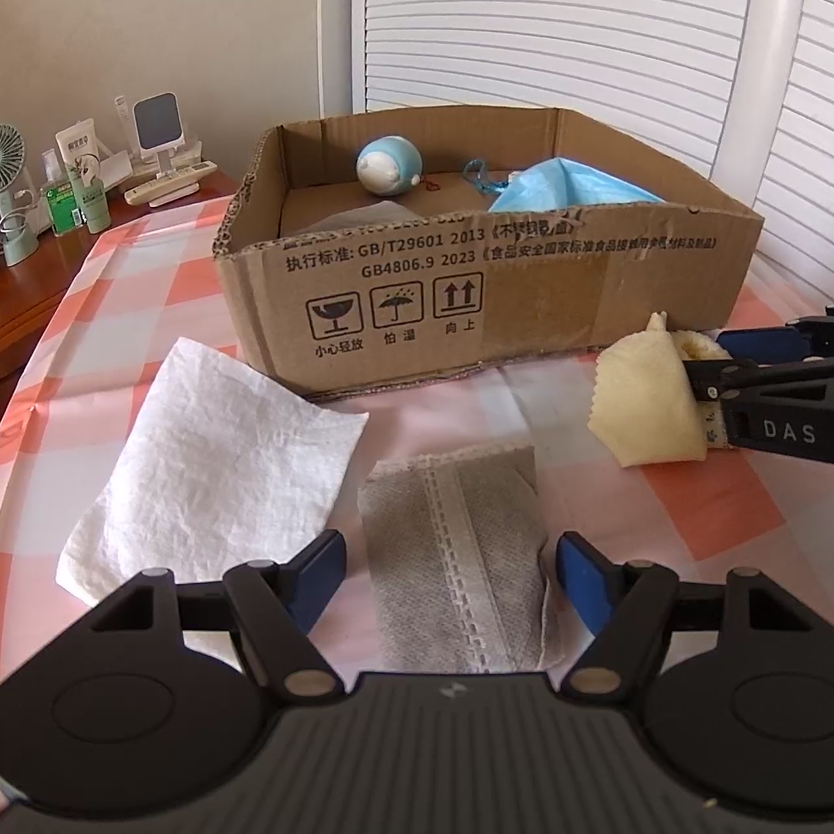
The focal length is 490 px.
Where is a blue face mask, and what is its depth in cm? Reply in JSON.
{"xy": [557, 183], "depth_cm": 23.3}
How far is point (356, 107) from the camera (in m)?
0.81
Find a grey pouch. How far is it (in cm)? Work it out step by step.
Position in the image: (456, 535)
Endpoints: (371, 579), (542, 553)
Span in pixels = sqrt((542 - 371)^2 + (579 - 553)^2) = 173 px
Physical span: about 5.4 cm
Distance from the camera = focal length * physical span / span in pixels = 490 * 5.4 / 173 = 15.3 cm
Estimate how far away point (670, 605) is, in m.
0.08
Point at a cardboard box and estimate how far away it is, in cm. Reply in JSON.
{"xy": [459, 289], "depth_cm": 18.2}
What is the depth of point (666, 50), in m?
0.36
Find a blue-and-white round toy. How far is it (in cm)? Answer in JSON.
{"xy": [391, 162], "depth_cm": 29.7}
